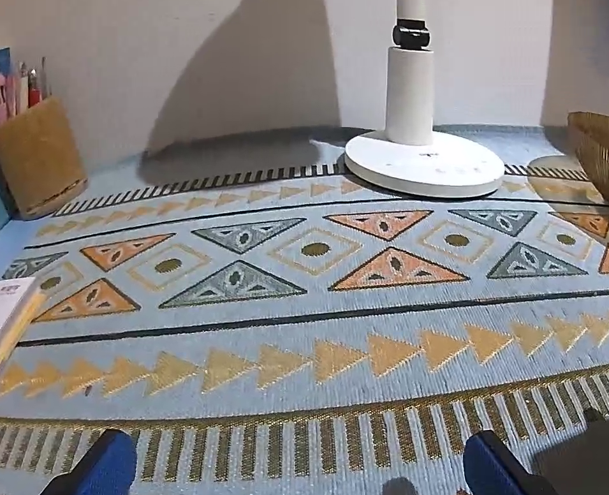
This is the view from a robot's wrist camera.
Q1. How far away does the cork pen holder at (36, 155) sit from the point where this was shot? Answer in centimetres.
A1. 33.8 cm

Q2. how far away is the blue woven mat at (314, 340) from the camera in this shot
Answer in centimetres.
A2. 18.8 cm

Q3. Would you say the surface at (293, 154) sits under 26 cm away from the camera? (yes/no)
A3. no

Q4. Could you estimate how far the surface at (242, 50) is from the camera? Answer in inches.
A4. 15.6 in

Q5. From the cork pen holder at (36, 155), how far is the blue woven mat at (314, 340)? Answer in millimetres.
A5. 357 mm

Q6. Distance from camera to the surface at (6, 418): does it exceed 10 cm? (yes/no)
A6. yes

